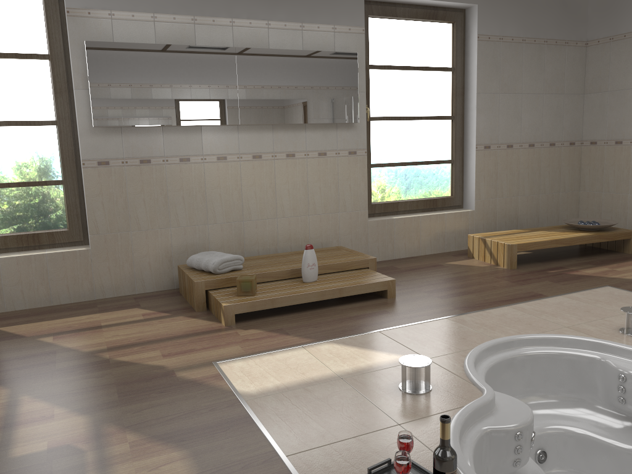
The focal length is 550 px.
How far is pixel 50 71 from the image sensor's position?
4.03 m

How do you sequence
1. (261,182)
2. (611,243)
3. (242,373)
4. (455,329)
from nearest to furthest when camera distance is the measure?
(242,373)
(455,329)
(261,182)
(611,243)

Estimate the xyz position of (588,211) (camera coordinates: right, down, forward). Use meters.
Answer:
(3.07, -0.29, 6.17)

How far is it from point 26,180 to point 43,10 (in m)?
1.24

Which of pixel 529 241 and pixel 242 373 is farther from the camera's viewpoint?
pixel 529 241

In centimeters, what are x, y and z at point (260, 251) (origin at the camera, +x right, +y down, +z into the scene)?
(-48, 13, 473)

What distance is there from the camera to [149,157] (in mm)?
4238

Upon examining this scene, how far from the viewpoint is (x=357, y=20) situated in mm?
4811

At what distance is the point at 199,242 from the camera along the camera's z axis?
14.7 ft

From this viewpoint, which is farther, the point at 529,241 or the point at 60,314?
the point at 529,241

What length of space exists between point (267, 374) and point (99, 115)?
241 cm

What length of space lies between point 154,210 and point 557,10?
182 inches

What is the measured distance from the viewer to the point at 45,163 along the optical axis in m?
4.12

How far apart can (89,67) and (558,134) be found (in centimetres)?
476

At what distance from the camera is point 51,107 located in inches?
161

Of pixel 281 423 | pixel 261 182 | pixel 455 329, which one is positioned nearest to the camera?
pixel 281 423

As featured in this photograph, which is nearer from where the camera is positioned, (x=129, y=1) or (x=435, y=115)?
(x=129, y=1)

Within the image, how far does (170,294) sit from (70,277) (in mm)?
746

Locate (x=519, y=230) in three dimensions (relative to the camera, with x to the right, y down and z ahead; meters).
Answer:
(2.01, -0.06, 5.40)

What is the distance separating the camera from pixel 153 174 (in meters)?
4.27

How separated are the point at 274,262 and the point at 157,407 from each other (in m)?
2.00

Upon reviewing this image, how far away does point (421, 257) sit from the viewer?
5.37 m

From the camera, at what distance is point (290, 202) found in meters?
4.78
